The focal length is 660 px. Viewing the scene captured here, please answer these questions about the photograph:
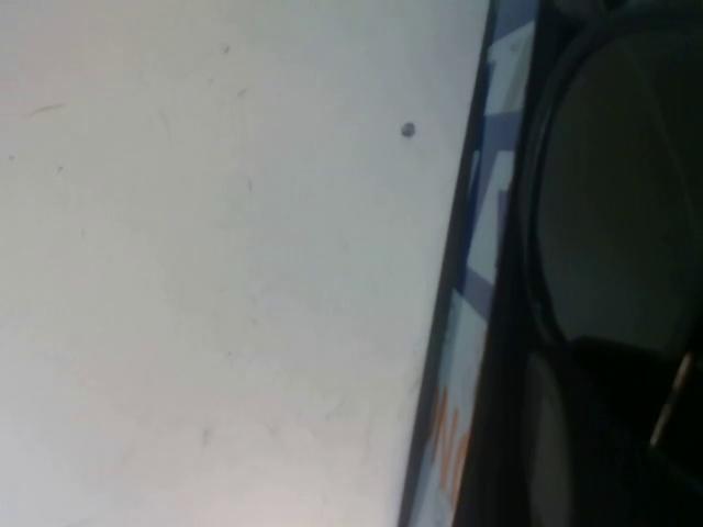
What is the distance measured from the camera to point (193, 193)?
0.16 meters

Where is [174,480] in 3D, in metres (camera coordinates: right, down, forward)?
(-0.045, 0.052, 0.173)

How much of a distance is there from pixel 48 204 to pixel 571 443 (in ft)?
0.43

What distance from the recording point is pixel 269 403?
169mm

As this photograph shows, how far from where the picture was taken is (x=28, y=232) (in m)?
0.16

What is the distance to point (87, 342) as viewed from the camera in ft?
0.54

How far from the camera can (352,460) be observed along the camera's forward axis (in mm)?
173

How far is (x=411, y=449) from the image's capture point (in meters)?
0.17

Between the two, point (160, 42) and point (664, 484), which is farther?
point (160, 42)

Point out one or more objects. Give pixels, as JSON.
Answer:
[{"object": "clear lens", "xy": [615, 187]}]

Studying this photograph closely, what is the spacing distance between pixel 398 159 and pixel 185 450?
0.09 metres

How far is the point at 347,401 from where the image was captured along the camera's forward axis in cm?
17.0

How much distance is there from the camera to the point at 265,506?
0.17m

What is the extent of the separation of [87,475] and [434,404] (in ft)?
0.29

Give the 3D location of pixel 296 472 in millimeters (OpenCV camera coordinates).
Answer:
(-14, 51, 173)

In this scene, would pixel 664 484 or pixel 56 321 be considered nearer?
pixel 664 484

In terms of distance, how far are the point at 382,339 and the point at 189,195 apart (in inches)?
2.32
